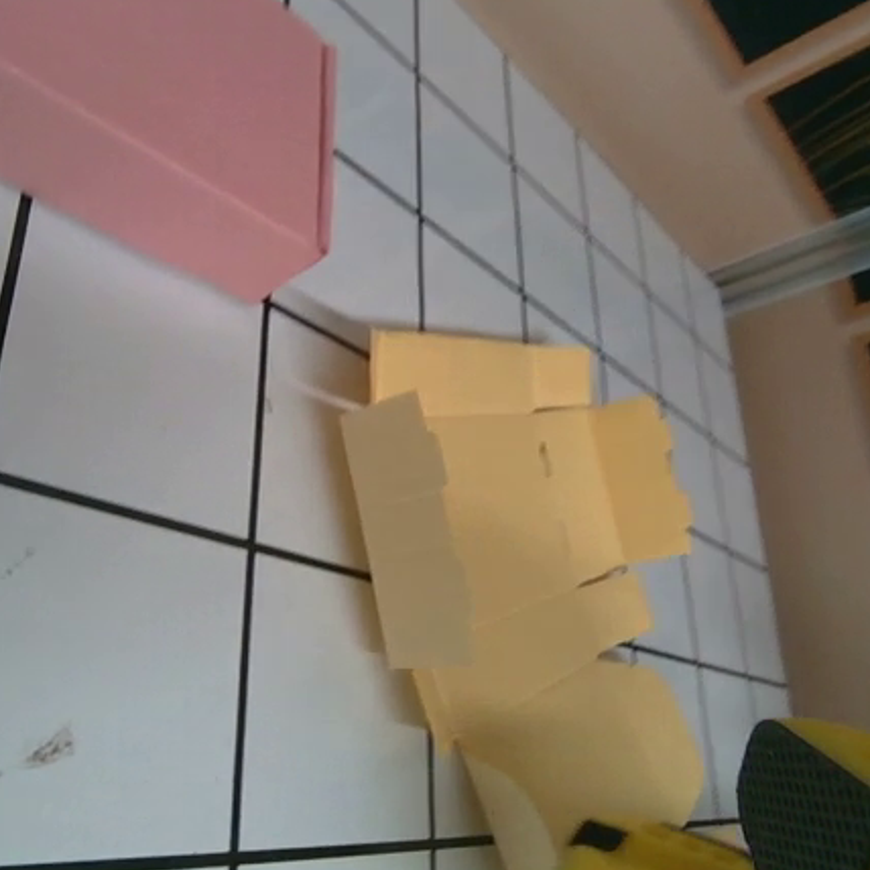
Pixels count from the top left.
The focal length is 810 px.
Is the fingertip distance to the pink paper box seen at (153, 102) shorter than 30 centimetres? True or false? true
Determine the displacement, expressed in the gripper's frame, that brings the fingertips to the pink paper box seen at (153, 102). 6.0 centimetres left, 6.2 centimetres up and 19.6 centimetres forward
